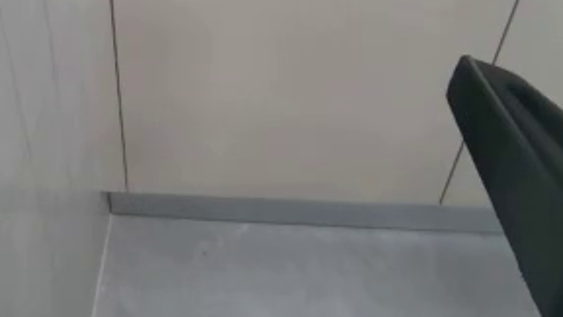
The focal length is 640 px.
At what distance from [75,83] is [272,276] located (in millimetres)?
413

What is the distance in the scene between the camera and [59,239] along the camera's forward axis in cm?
57.0

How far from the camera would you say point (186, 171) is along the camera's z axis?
794mm

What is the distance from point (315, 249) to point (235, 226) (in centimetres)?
11.7

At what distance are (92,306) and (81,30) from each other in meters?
0.368

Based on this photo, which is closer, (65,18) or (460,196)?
(65,18)

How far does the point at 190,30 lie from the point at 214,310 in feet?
1.228

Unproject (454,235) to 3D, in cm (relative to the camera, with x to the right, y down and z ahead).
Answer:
(24.2, 10.8, 97.6)

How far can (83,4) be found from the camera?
0.586m

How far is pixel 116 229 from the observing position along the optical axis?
0.890 meters

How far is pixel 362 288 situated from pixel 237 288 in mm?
166

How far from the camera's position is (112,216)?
90.8cm

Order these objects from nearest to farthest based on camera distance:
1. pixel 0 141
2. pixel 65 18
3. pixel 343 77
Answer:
pixel 0 141
pixel 65 18
pixel 343 77

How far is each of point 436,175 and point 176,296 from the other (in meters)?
0.361

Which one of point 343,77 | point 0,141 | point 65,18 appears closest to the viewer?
point 0,141

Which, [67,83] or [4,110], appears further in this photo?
[67,83]

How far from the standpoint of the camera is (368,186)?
0.832 metres

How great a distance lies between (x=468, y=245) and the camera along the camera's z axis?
965 mm

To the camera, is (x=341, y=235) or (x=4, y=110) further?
(x=341, y=235)

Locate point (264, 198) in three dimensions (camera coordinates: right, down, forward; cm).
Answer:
(-2.4, 5.0, 83.7)

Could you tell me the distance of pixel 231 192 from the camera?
0.827m

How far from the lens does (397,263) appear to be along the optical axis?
36.53 inches

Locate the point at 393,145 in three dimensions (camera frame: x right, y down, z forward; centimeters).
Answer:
(12.9, -1.7, 78.4)
